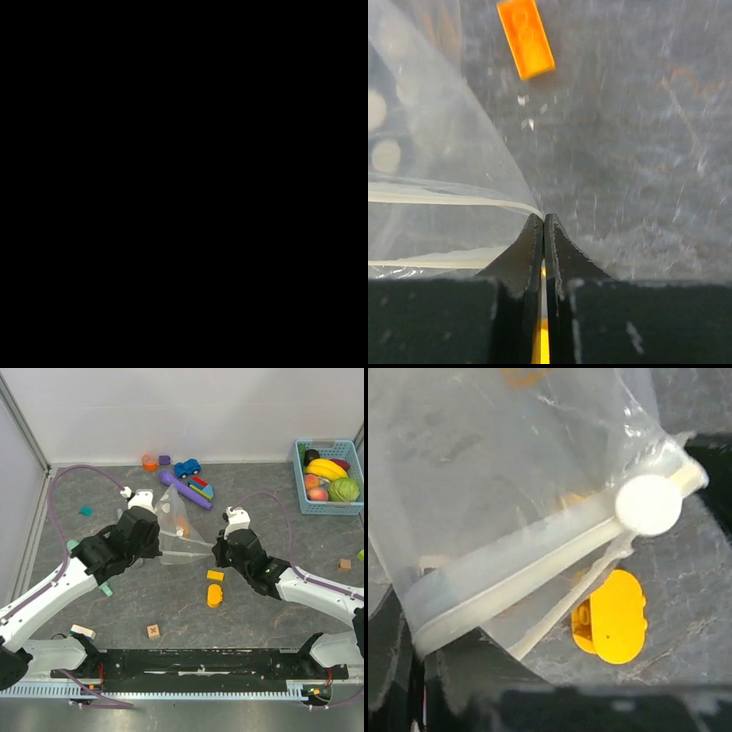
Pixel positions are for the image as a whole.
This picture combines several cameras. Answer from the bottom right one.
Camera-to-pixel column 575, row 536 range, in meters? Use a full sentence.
The camera is separated from pixel column 575, row 536 by 0.079 m.

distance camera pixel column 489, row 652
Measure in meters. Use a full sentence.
Pixel column 489, row 652 lies at roughly 0.089 m from the camera.

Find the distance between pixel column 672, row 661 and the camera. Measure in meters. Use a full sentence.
From the look of it, pixel column 672, row 661 is 0.433 m from the camera.

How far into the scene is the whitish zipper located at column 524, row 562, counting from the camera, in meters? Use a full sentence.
Relative to the camera, the whitish zipper located at column 524, row 562 sits at a depth of 0.080 m.

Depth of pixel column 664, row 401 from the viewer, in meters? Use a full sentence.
The camera sees pixel column 664, row 401 at a depth of 0.422 m.

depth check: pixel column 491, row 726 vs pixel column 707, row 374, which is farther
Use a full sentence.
Given pixel column 491, row 726 and pixel column 707, row 374, the farther one from the lens is pixel column 707, row 374.

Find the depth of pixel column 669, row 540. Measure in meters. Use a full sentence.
In camera coordinates, pixel column 669, row 540 has a depth of 0.428 m.

